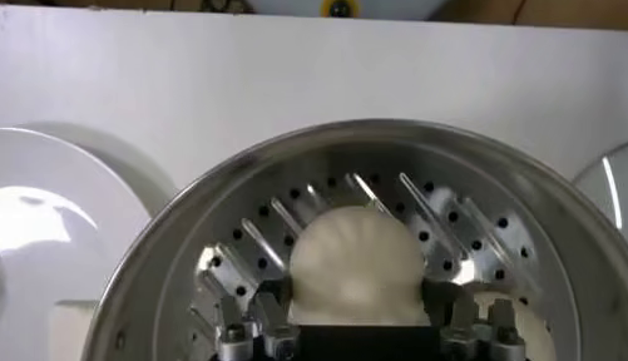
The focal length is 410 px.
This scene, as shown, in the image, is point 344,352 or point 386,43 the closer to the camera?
point 344,352

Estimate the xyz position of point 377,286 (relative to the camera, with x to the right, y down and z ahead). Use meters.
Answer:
(0.033, 0.055, 0.210)

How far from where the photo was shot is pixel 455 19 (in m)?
1.119

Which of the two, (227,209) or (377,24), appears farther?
(377,24)

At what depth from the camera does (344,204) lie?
263 mm

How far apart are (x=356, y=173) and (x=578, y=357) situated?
0.189 meters

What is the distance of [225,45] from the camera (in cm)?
41.0

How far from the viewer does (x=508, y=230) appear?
259mm

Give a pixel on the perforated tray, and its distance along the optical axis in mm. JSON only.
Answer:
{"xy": [459, 227], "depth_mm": 260}

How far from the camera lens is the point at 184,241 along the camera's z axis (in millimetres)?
256

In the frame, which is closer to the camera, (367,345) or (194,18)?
(367,345)

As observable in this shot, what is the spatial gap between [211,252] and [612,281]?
23.3 centimetres

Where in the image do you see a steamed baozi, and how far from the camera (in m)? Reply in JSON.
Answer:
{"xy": [357, 258], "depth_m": 0.216}

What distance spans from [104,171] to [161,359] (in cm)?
20.2

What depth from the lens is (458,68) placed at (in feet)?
1.315

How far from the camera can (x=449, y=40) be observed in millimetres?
400

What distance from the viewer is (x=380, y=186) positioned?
0.261 m

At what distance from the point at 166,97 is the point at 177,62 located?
0.036 m

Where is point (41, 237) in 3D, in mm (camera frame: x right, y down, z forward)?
(-270, 57, 421)
